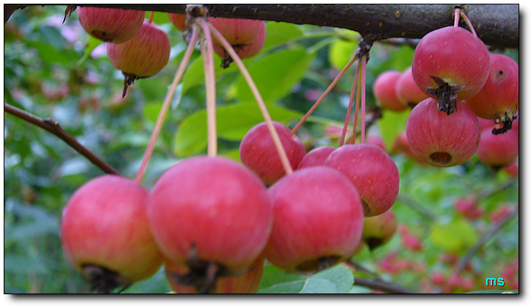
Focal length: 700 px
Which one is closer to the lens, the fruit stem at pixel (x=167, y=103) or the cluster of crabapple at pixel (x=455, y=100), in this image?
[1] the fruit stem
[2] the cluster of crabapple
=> [1] the fruit stem
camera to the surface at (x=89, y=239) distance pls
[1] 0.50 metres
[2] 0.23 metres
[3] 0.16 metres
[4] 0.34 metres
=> [3] 0.16 metres
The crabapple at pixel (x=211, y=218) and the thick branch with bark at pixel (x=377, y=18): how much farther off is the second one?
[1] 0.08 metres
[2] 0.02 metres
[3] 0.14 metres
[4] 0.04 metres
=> [1] 0.08 metres
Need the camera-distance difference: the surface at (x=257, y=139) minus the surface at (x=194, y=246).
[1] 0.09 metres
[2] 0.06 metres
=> [2] 0.06 metres
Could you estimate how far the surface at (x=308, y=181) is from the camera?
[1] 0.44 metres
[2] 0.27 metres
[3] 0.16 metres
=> [3] 0.16 metres
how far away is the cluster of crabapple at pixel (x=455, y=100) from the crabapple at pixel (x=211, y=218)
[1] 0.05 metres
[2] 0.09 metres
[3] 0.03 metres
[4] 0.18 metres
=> [2] 0.09 metres
